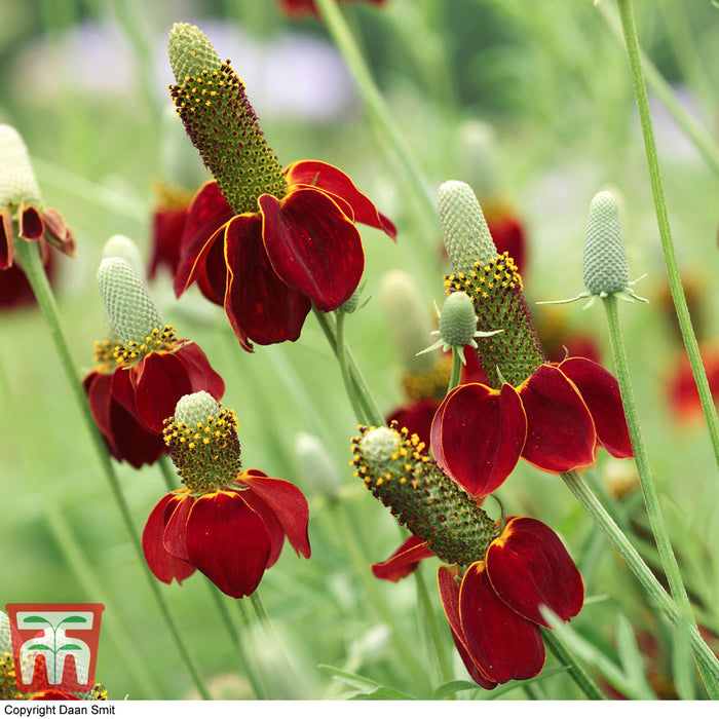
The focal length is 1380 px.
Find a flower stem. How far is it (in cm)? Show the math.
Position in the image: (108, 468)
Edges: (22, 240), (203, 696)
Apparent size = √((203 - 22)² + (696 - 240)²) = 491 px
Real size ≈ 8.3 cm
Depth = focal length · real size / apparent size = 1380 · 8.3 / 491 = 23.3 cm
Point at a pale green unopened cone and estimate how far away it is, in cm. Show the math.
Position in the image: (605, 248)
Edges: (603, 191), (606, 295)
Apparent size = √((606 - 603)² + (295 - 191)²) = 104 px
Real size ≈ 1.5 cm
Depth = focal length · real size / apparent size = 1380 · 1.5 / 104 = 19.9 cm
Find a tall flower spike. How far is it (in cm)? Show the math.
Position in the image: (259, 212)
Edges: (179, 27), (299, 335)
Apparent size = √((299 - 179)² + (335 - 27)²) = 331 px
Real size ≈ 5.1 cm
Depth = focal length · real size / apparent size = 1380 · 5.1 / 331 = 21.3 cm
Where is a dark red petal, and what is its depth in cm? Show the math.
Position in the image: (259, 289)
Edges: (234, 219), (277, 341)
Apparent size = √((277 - 234)² + (341 - 219)²) = 129 px
Real size ≈ 2.0 cm
Depth = focal length · real size / apparent size = 1380 · 2.0 / 129 = 21.4 cm
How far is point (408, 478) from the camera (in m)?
0.198
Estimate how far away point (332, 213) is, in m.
0.213
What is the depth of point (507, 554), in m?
0.204
